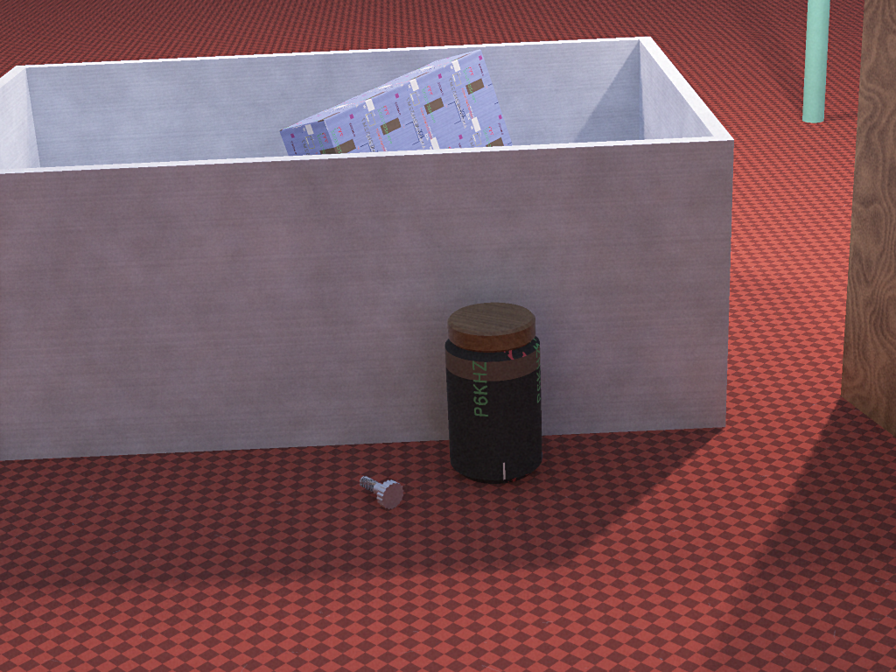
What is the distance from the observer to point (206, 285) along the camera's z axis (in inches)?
41.68

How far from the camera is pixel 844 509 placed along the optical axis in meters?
0.98

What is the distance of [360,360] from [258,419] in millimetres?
90

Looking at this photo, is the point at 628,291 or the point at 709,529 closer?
the point at 709,529

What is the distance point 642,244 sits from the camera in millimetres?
1053

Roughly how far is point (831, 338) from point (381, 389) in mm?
415

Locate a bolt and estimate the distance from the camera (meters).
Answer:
[384,492], 1.000 meters

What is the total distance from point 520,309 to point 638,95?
17.71 inches

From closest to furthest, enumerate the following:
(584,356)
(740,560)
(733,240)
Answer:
(740,560) < (584,356) < (733,240)

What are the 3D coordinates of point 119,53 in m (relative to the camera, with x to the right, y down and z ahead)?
(-0.588, -0.505, 2.647)

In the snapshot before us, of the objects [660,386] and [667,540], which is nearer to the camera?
[667,540]

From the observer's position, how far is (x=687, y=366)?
3.572 feet

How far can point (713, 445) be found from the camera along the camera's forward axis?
1.08m

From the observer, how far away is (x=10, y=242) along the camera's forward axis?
41.11 inches

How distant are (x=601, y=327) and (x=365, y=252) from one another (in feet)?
0.59

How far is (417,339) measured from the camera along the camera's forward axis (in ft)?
3.53

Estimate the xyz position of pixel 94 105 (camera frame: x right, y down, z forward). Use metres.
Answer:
(-0.335, -0.218, 1.401)

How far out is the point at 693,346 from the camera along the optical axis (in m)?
1.08
